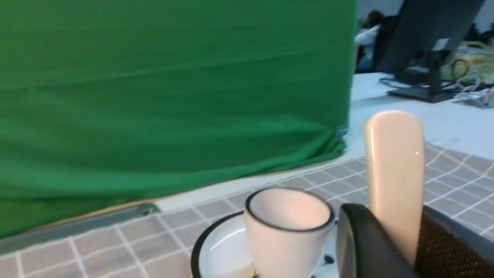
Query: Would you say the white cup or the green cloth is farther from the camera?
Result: The green cloth
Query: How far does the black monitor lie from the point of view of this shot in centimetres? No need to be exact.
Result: Approximately 109 centimetres
